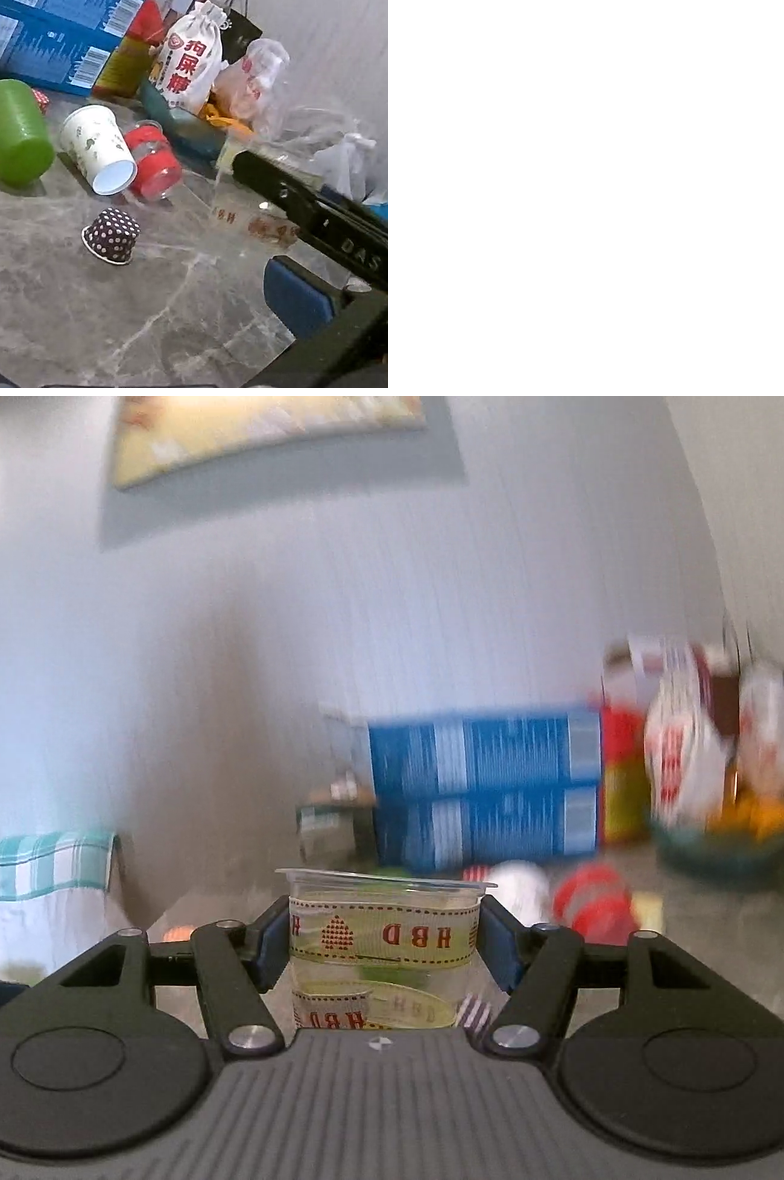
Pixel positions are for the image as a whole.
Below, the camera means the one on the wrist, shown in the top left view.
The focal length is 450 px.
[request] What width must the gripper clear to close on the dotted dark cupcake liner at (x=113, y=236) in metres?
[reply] Around 0.043 m, I'd say.
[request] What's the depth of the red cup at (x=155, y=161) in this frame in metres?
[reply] Somewhere near 0.512 m.
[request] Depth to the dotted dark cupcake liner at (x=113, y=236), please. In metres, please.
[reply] 0.376 m, roughly.
